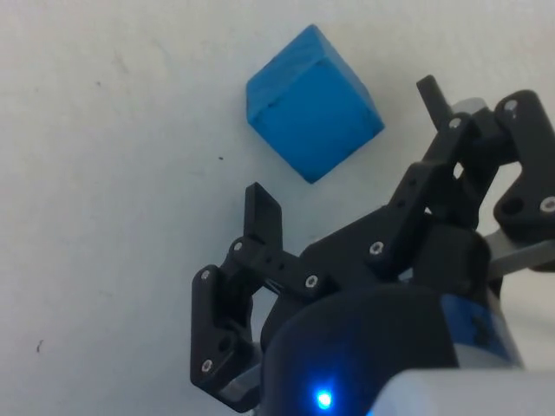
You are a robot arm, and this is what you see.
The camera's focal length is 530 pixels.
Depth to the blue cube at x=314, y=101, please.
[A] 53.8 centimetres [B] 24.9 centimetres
[B] 24.9 centimetres
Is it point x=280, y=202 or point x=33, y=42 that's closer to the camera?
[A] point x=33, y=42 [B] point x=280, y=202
[A] point x=33, y=42
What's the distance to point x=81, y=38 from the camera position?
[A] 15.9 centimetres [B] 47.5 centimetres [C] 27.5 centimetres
[C] 27.5 centimetres
